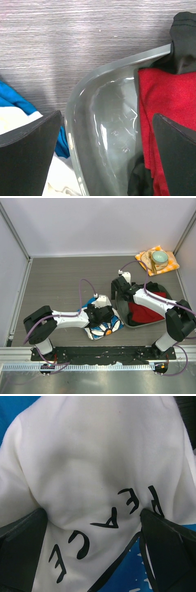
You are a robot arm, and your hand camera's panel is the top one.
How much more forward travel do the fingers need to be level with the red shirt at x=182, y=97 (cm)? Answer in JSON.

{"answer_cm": 5.0}

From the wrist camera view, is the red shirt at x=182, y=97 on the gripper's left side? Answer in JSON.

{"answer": false}

